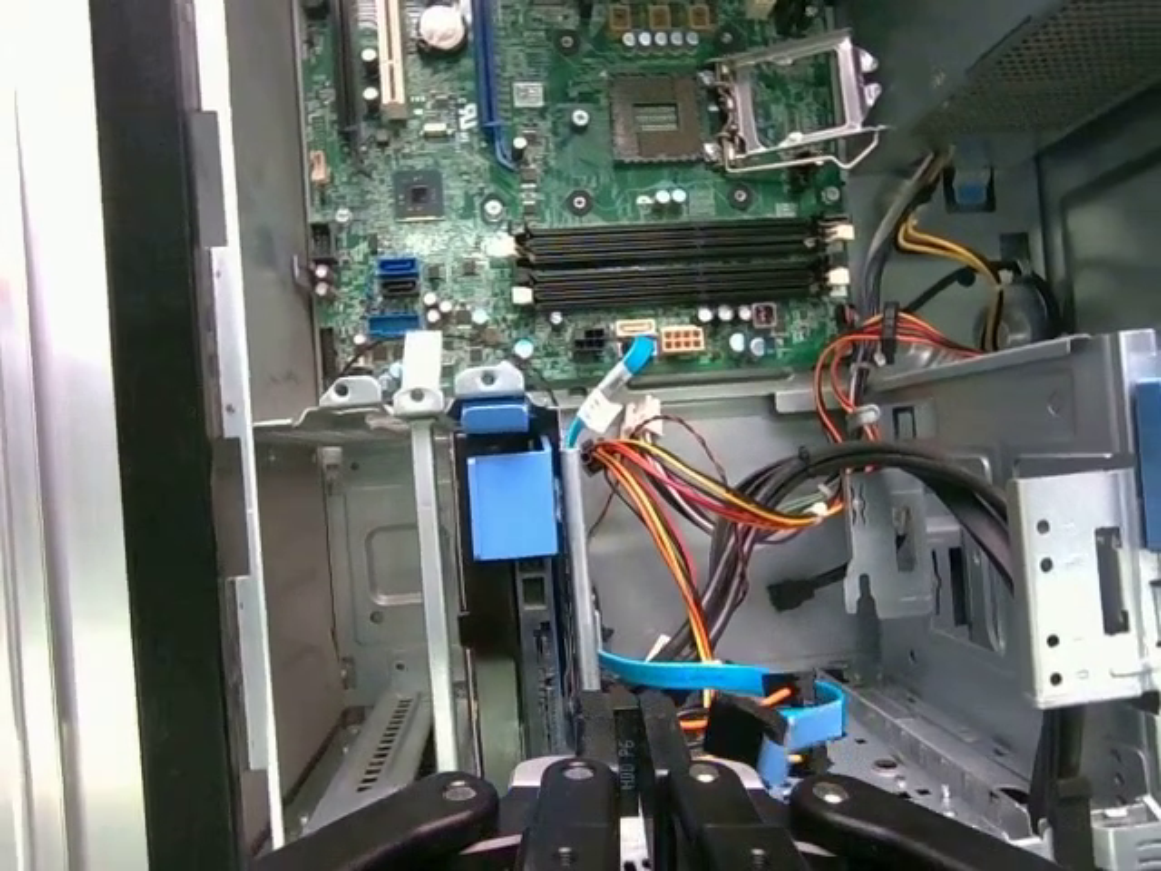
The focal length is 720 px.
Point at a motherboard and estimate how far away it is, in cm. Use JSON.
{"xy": [521, 195], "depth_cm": 32.4}
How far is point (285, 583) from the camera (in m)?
0.257
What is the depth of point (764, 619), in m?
0.344
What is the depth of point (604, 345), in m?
0.318
